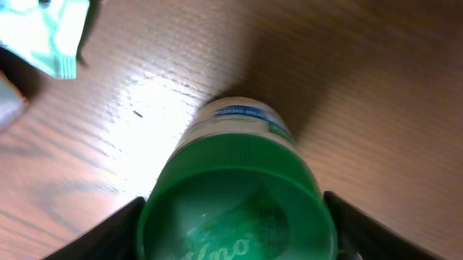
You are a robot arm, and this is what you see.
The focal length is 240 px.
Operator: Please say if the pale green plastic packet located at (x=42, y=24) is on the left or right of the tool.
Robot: left
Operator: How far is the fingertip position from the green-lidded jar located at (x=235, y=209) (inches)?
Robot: 1.1 inches
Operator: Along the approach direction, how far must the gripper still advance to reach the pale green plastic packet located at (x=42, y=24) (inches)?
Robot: 2.1 inches
